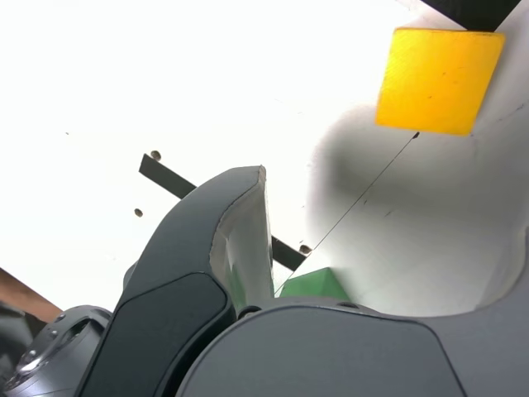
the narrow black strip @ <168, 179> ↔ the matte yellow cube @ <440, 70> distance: 19.8 centimetres.
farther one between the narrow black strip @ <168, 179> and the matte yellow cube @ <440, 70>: The narrow black strip.
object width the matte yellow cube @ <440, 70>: 4.0 centimetres.
